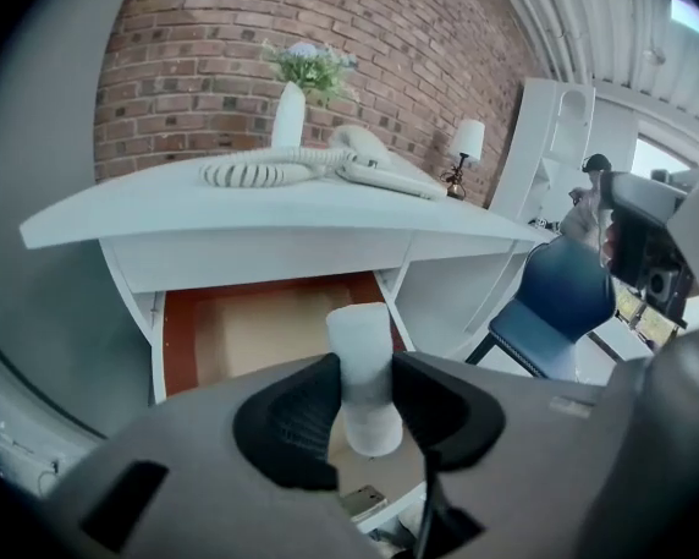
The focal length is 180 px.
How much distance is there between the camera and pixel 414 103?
0.57m

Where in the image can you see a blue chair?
(557,305)

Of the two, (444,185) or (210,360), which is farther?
(444,185)

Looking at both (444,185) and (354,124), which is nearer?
(354,124)

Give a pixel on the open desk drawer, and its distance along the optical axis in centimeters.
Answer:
(258, 329), 25.5 centimeters

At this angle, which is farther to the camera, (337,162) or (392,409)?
(337,162)

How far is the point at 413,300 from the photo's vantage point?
2.983ft

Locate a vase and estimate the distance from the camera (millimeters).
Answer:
(289, 113), 329 millimeters

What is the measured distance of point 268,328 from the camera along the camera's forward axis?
0.26 meters

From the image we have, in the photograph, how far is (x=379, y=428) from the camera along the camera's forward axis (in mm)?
111

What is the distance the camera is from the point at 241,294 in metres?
0.27

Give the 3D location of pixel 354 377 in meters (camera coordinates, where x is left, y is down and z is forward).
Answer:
(-0.003, 0.061, 0.108)

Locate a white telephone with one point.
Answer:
[373, 164]

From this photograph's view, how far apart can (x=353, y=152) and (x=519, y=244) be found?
637 mm

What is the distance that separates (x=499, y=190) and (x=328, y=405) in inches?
66.15

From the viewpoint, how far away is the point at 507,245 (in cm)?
44.6

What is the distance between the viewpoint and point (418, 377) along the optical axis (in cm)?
8.7

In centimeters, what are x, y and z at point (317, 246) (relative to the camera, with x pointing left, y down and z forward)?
(3.0, -3.0, 16.6)

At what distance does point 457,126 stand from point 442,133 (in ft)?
0.45

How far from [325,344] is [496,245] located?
469 millimetres

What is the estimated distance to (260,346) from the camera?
0.807 ft

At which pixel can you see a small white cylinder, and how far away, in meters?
[364,376], 0.107 meters
